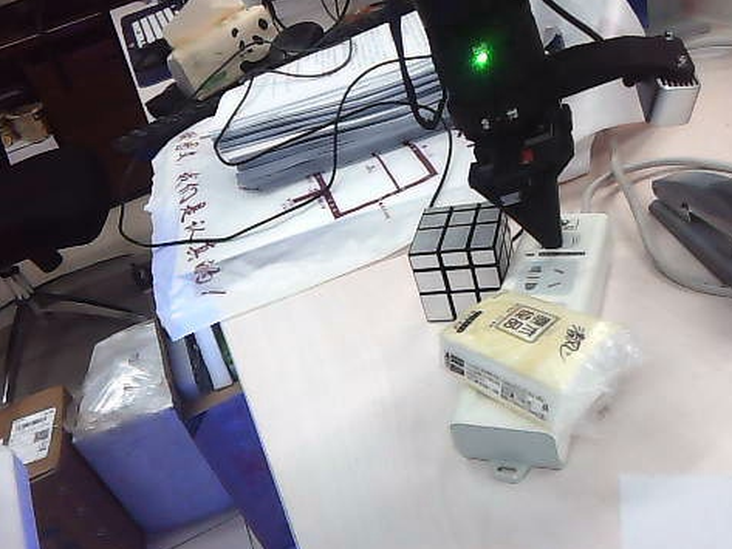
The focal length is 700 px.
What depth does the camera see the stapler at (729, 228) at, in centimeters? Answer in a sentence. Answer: That's 41 cm.
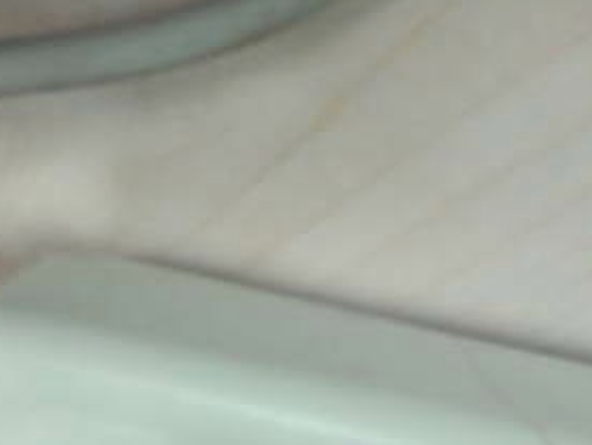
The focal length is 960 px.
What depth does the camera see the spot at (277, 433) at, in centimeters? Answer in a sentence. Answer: That's 9 cm.
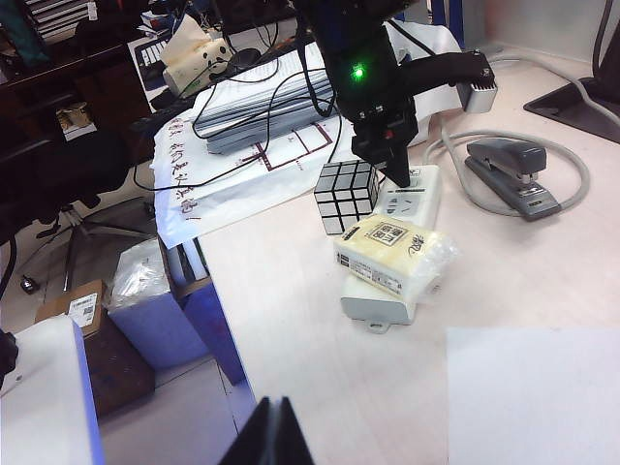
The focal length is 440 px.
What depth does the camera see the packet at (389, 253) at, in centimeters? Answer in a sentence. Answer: That's 34 cm.
